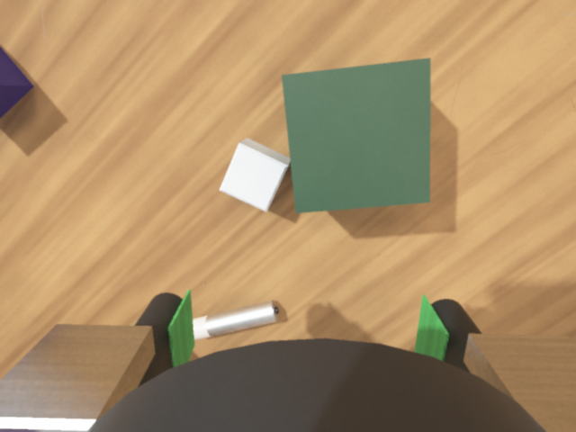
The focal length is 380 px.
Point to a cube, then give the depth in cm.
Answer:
[359, 136], 12.2 cm

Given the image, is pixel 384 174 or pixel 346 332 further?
pixel 346 332

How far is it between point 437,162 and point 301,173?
0.240 ft

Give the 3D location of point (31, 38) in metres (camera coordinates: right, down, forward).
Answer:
(-0.109, -0.075, 0.162)

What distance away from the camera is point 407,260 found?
0.592 feet

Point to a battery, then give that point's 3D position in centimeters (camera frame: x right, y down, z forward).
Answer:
[235,319], at (-2.5, 5.0, 18.5)

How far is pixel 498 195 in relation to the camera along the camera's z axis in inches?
6.64

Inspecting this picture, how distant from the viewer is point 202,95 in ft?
0.54

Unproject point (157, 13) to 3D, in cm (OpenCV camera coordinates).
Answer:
(-5.3, -8.2, 15.6)

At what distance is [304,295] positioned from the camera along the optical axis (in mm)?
190

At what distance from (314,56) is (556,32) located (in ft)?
0.31

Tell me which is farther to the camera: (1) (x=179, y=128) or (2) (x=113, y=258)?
(2) (x=113, y=258)

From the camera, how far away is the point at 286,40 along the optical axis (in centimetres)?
15.6

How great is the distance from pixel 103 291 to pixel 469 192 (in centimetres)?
18.4

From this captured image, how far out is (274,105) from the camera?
0.537 feet

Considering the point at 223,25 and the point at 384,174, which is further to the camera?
the point at 223,25

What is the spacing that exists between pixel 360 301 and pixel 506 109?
106mm

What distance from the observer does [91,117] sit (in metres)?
0.17

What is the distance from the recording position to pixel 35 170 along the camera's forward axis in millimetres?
179
